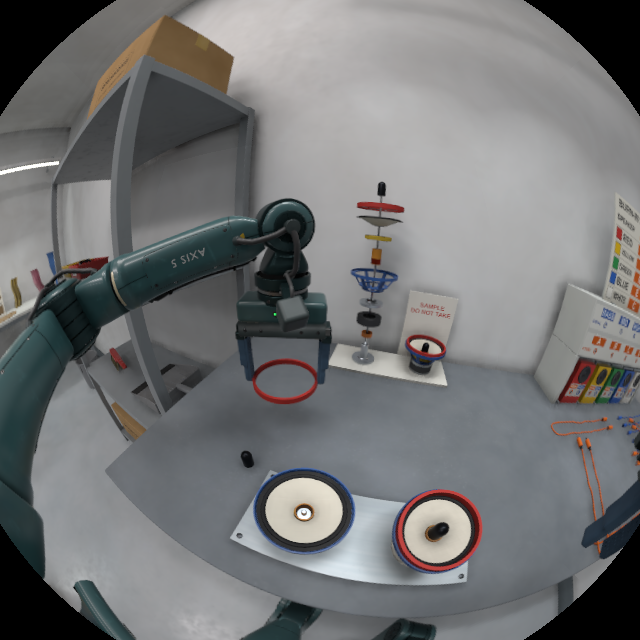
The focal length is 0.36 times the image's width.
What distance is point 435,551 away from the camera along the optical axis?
12.4cm

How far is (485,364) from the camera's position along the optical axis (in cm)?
55.4

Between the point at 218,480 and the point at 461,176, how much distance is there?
778mm

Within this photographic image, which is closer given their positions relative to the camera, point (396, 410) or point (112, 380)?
point (396, 410)

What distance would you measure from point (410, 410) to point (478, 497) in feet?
0.744

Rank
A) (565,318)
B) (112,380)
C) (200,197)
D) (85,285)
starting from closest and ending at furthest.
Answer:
(85,285) → (565,318) → (200,197) → (112,380)

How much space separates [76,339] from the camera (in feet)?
0.479

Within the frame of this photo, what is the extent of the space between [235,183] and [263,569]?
0.796m

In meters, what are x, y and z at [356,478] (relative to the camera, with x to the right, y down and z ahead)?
(0.054, 0.236, 0.281)

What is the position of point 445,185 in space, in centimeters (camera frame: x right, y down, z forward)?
(30.2, -32.4, 42.7)

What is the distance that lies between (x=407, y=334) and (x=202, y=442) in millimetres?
526

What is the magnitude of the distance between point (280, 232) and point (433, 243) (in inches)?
17.15

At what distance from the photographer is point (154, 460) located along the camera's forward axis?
0.837 feet

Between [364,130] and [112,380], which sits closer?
[364,130]

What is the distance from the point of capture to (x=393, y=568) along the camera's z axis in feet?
0.461

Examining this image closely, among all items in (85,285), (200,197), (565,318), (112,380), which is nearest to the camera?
(85,285)

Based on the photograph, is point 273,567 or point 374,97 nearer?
point 273,567

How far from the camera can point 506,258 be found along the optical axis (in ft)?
1.431

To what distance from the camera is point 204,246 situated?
0.202m

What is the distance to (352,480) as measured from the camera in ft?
0.910

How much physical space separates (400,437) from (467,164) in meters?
0.627

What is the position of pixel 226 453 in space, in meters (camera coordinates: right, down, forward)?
(-0.151, 0.215, 0.304)

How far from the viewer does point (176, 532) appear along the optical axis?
0.528ft
